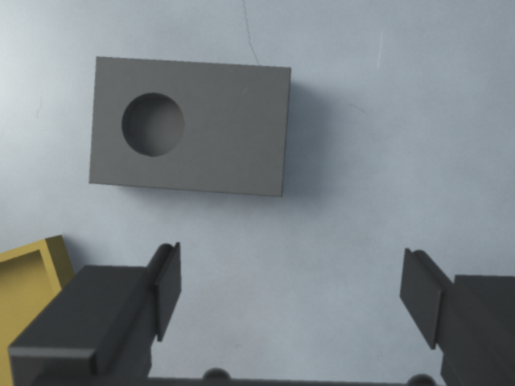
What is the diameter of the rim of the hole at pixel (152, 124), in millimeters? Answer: 26 millimeters
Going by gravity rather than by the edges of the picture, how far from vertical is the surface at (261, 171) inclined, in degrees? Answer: 90 degrees
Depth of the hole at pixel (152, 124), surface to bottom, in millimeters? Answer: 10 millimeters
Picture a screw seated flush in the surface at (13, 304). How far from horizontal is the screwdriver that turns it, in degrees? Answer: 90 degrees
